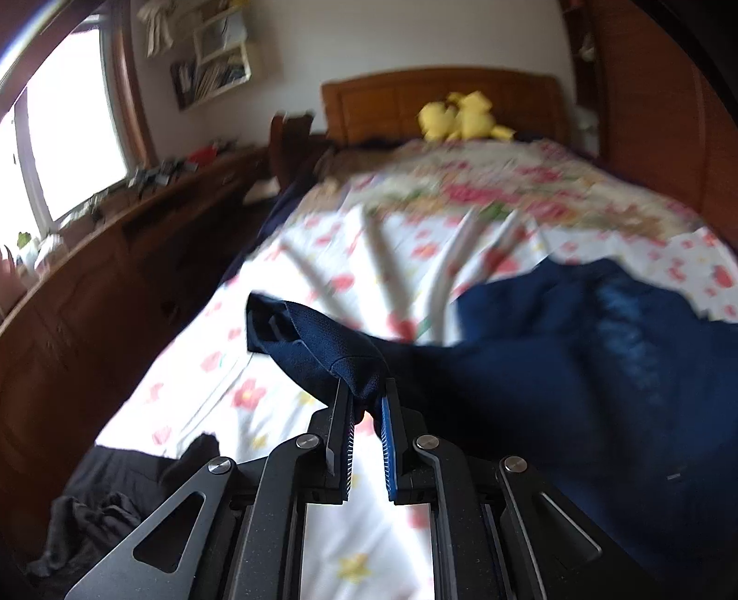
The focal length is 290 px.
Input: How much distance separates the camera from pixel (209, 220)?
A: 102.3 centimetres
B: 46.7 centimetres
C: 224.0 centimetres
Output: A
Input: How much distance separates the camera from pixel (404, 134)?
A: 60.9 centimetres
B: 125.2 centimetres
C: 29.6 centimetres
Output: B
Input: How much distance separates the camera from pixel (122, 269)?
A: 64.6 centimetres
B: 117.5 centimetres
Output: A
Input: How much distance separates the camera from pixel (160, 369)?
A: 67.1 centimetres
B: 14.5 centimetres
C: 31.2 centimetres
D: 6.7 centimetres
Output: C
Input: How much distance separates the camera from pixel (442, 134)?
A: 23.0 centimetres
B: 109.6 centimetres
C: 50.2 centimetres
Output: B
